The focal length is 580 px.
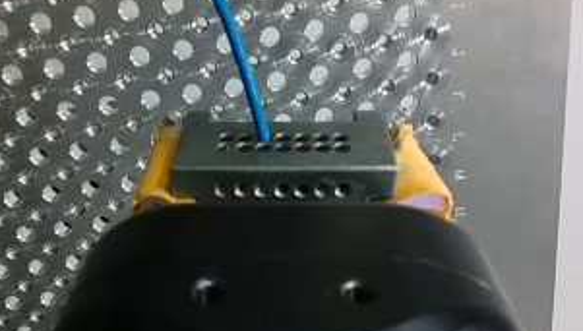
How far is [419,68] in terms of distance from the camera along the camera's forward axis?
0.273 meters

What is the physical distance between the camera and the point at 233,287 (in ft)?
0.222

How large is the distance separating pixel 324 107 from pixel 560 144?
0.117 m

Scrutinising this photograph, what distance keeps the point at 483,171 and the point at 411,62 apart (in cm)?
6.7

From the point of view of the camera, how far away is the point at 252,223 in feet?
0.258

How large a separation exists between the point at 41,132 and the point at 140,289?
0.235 meters

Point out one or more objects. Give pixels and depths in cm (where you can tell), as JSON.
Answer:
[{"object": "connector", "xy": [285, 155], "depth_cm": 11.9}, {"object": "blue cable", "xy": [239, 45]}]

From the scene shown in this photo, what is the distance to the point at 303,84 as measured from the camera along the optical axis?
0.897ft

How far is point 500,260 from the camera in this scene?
31.2 cm

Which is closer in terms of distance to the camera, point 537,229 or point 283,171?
point 283,171

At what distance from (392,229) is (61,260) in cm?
26.6

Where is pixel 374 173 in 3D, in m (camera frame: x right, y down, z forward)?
(0.017, 0.002, 0.118)

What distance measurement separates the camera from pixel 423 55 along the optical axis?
271 mm

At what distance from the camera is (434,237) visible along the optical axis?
0.257 feet

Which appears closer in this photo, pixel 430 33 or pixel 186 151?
pixel 186 151

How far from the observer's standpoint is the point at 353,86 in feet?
0.902

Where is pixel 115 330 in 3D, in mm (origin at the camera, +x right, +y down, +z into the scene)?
(-20, 18, 63)

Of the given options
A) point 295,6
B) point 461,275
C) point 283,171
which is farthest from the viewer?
point 295,6
